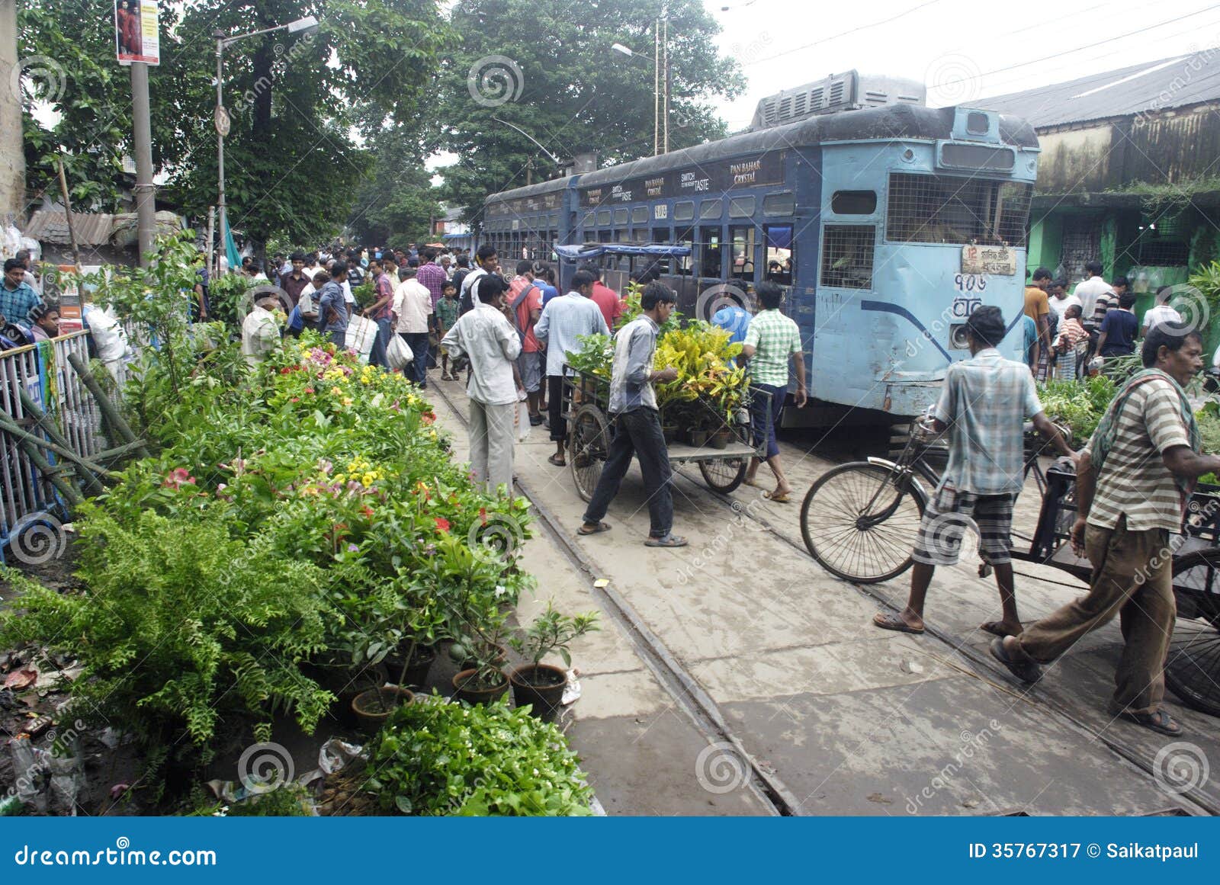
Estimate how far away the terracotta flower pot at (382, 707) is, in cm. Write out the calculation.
Endpoints: (359, 731), (406, 688)
Actual size: about 24.6 cm
Apparent size = sqrt((406 - 359)^2 + (731 - 688)^2) = 64 px
Focal length: about 900 px
Distance from the camera = focal length * actual size / apparent size = 900 * 24.6 / 64 = 345.9 cm
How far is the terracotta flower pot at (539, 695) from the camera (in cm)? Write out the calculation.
Endpoints: (545, 663), (545, 722)
Actual size: about 25.4 cm
Apparent size = 722 - 663 = 59 px
Distance from the camera = focal length * actual size / apparent size = 900 * 25.4 / 59 = 387.5 cm
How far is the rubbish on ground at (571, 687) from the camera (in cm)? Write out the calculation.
Endpoints: (574, 667), (567, 706)
Actual size: about 17.9 cm
Apparent size = sqrt((574 - 567)^2 + (706 - 667)^2) = 40 px
Distance from the camera = focal length * actual size / apparent size = 900 * 17.9 / 40 = 402.7 cm
